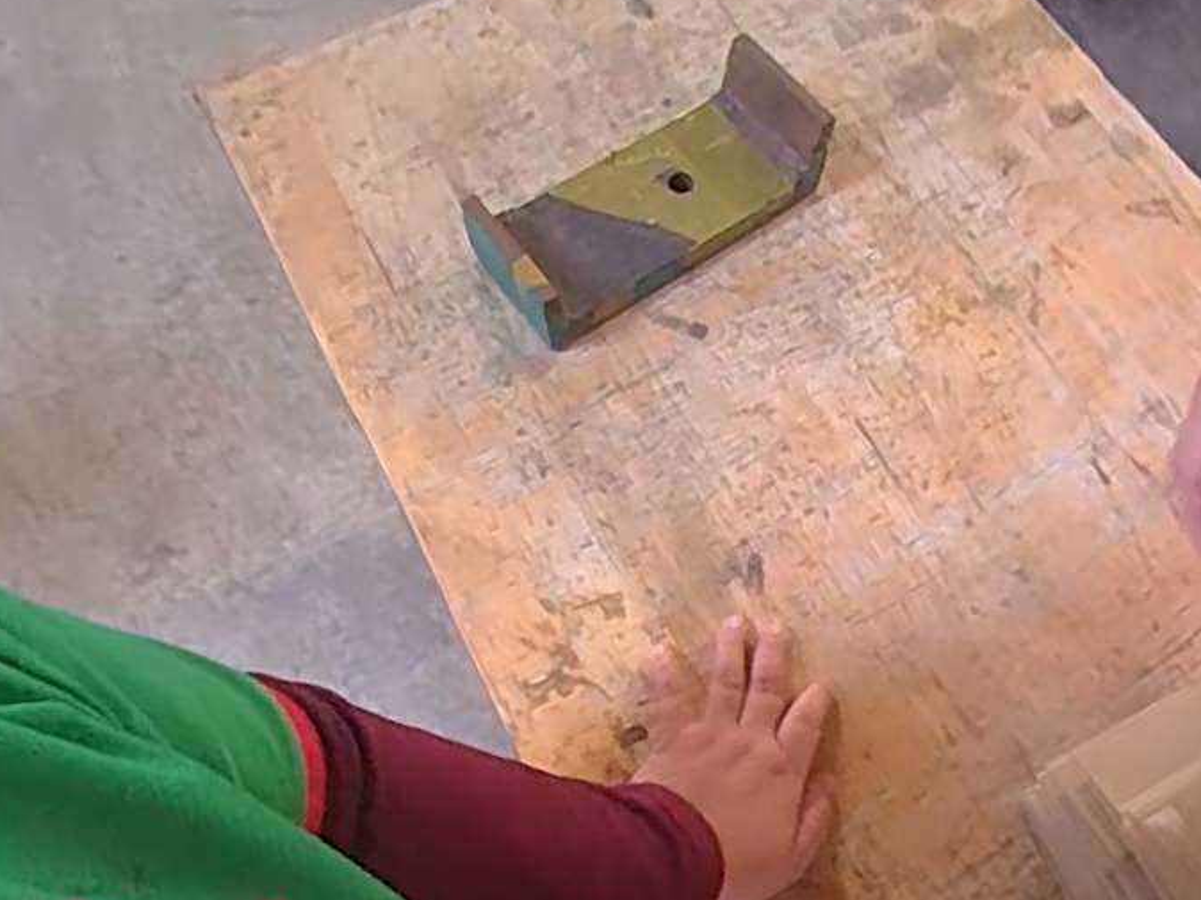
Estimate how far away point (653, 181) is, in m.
0.666
